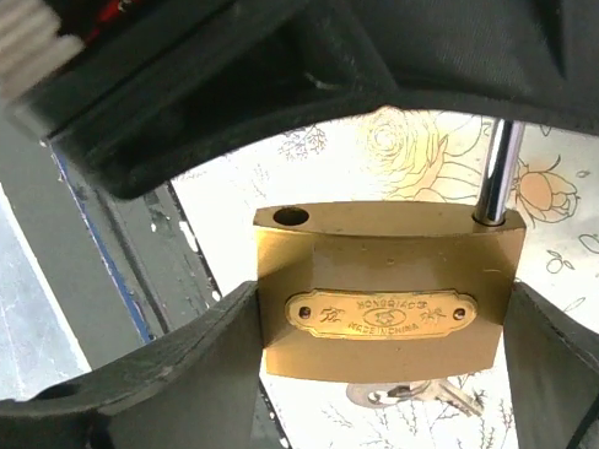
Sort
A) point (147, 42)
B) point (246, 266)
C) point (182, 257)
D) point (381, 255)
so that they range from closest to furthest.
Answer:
point (147, 42), point (381, 255), point (246, 266), point (182, 257)

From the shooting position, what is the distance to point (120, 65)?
2.58 inches

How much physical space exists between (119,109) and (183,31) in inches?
0.48

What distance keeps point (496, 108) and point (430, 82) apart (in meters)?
0.02

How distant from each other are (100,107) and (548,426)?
93 mm

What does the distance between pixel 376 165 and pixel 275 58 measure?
115 millimetres

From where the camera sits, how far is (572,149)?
0.489ft

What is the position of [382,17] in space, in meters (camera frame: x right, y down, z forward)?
(0.012, -0.030, 0.076)

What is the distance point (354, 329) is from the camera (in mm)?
137

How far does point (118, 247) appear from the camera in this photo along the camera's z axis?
0.28 metres

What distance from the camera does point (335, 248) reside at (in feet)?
0.42

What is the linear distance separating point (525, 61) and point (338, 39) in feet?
0.13

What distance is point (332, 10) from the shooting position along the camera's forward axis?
0.07m

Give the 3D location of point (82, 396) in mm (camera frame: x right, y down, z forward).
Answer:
(-29, 23, 77)

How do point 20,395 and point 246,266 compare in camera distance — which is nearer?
point 246,266

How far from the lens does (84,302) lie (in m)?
0.31

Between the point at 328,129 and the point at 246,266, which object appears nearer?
the point at 328,129

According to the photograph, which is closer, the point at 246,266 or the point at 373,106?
the point at 373,106

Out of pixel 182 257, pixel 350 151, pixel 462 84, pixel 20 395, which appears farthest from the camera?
pixel 20 395

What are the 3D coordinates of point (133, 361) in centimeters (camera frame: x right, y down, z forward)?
(-2.8, 2.3, 9.6)

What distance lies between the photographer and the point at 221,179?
0.23 metres

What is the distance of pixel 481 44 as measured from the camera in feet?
0.28

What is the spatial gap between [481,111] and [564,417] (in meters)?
0.06
